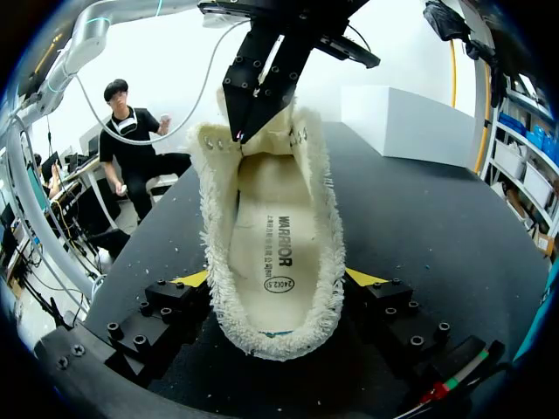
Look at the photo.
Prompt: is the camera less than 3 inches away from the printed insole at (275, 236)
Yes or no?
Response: No

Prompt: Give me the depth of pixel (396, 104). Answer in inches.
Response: About 10.0 inches

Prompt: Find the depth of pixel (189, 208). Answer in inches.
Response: About 8.2 inches

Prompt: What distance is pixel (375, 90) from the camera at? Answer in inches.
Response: About 11.6 inches

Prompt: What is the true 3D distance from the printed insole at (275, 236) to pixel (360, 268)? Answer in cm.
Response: About 7.1 centimetres

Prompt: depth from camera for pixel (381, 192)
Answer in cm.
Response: About 21.4 centimetres

